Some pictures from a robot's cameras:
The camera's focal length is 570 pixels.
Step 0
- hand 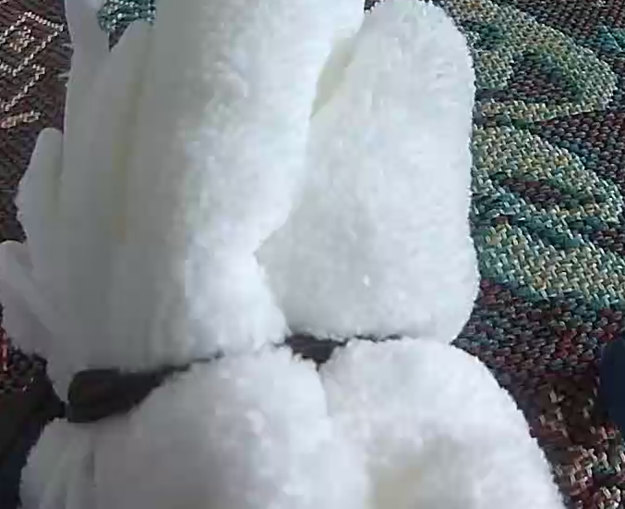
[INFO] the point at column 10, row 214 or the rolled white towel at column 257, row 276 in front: rolled white towel at column 257, row 276
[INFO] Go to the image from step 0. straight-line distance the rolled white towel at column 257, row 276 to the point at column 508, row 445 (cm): 3.9
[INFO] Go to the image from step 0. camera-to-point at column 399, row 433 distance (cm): 6.7
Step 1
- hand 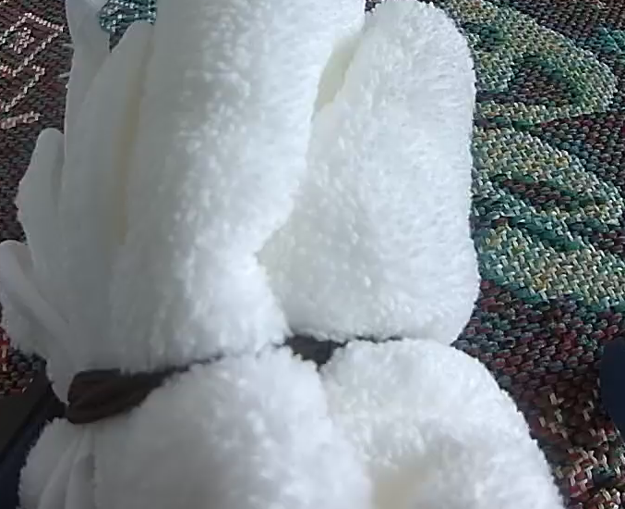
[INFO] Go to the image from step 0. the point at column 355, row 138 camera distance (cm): 8.0
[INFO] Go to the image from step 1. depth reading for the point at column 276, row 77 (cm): 7.4
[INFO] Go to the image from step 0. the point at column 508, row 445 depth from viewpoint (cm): 6.7
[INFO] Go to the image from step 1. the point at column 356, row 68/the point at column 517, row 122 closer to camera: point at column 356, row 68
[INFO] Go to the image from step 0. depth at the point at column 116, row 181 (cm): 7.7
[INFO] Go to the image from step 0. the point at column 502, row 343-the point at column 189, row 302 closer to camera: point at column 189, row 302
